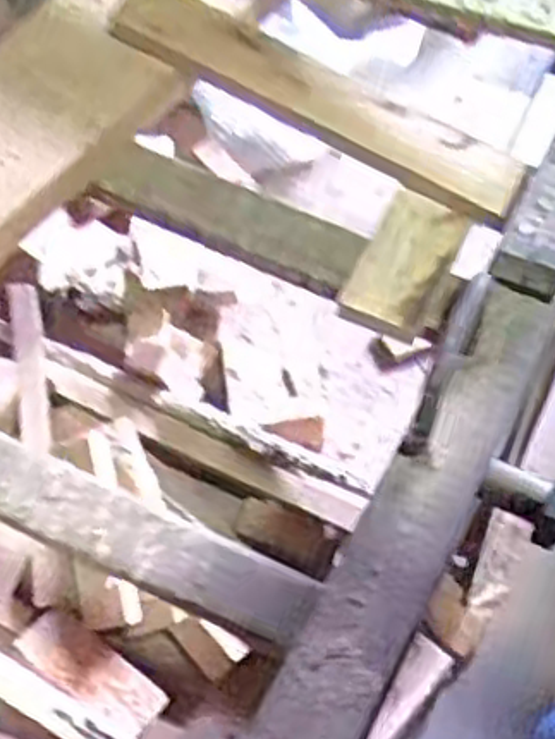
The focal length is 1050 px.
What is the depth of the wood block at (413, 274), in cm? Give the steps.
Edge pixels: (434, 200), (373, 329)
Physical span ~ 10.1 cm
Span in the image = sqrt((434 - 373)**2 + (329 - 200)**2) = 143 px
Depth = focal length * physical span / span in the image = 1050 * 10.1 / 143 = 74.2 cm
